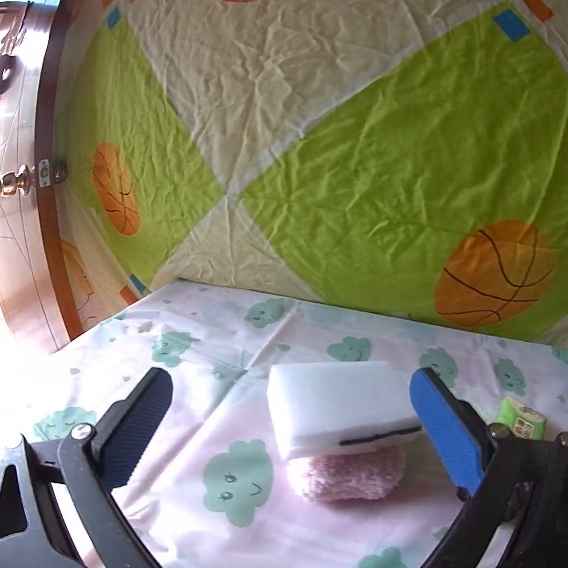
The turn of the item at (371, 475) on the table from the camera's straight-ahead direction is 89 degrees.
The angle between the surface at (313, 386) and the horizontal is 4 degrees.
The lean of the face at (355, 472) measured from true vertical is 60 degrees.
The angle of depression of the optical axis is 24 degrees.
